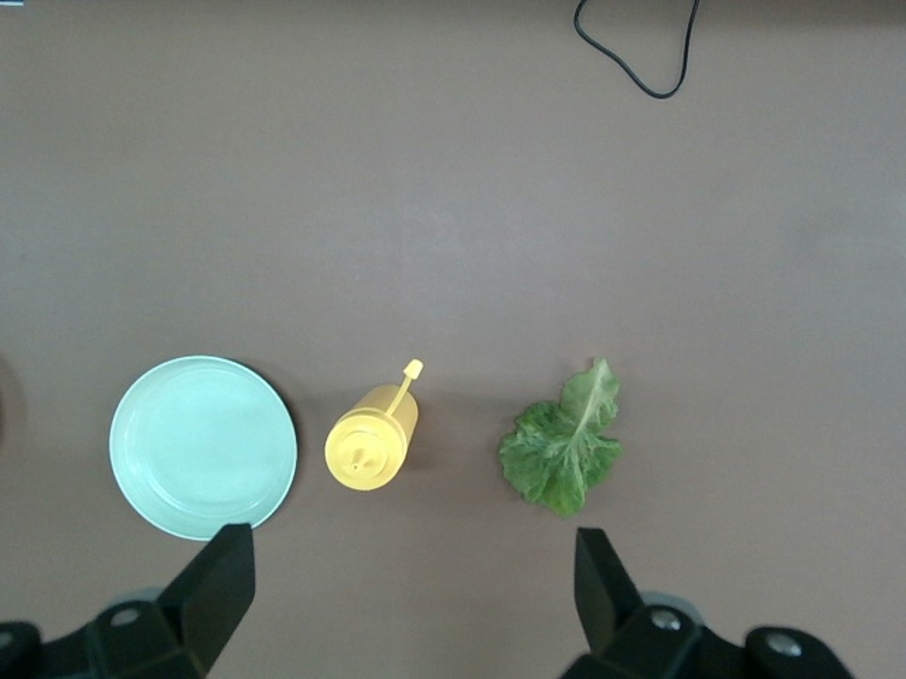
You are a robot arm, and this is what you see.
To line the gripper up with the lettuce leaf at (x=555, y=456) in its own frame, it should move 12 cm to the right and 11 cm down.
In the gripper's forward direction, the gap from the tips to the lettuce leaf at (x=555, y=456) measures 41 cm.
